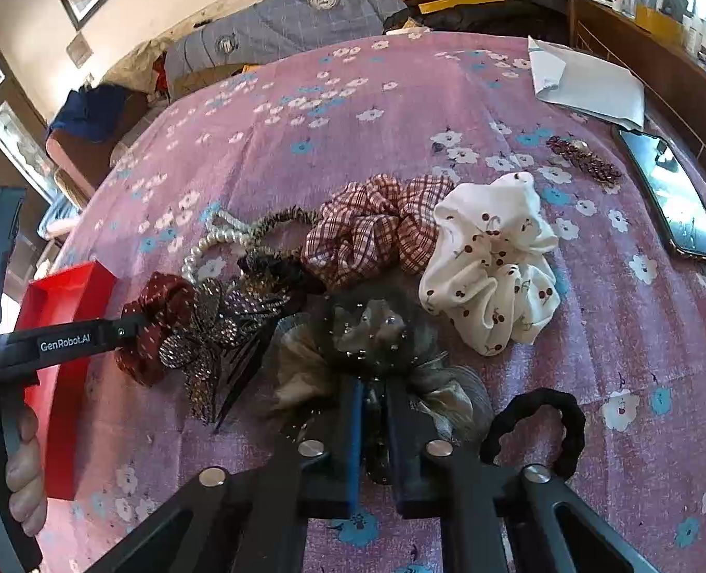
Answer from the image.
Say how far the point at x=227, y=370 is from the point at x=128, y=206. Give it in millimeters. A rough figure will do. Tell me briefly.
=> Close to 349mm.
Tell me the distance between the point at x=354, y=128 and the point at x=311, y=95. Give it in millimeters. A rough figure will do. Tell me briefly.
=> Looks like 126mm.
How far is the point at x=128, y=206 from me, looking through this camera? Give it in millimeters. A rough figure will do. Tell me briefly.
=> Somewhere near 347mm.
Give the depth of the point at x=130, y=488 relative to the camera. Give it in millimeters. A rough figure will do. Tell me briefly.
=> Depth: 152mm.
